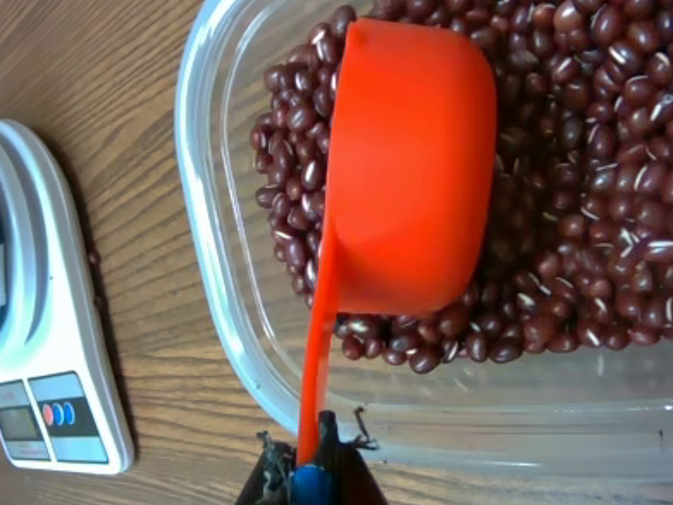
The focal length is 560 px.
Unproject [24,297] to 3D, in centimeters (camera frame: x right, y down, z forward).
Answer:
(-16.8, 2.4, 29.8)

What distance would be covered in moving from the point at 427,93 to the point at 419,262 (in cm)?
3.1

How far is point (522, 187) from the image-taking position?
0.13 m

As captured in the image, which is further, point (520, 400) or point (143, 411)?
point (143, 411)

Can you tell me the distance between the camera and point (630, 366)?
0.497ft

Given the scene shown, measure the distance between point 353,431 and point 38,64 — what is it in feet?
0.95

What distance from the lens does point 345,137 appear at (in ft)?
0.34

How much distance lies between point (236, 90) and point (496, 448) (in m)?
0.13

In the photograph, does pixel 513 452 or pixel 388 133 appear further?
pixel 513 452

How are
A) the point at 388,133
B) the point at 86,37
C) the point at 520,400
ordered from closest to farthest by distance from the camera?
the point at 388,133 < the point at 520,400 < the point at 86,37

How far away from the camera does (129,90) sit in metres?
0.28

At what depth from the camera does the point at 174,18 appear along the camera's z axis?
25.4 centimetres

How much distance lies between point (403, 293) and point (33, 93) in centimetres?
32.4

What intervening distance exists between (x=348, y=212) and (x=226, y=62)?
59 millimetres

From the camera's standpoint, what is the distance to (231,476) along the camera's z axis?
0.26 metres

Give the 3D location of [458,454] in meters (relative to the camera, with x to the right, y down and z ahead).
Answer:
(0.041, 0.067, 0.185)

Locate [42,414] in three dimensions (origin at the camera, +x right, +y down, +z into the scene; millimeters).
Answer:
(-181, 99, 336)

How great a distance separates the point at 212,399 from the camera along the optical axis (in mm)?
264

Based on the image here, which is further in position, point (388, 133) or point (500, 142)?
point (500, 142)

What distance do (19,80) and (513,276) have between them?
1.135 feet

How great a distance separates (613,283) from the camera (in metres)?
0.12

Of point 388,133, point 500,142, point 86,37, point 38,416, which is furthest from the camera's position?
point 38,416

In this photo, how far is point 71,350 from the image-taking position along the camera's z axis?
0.30 metres
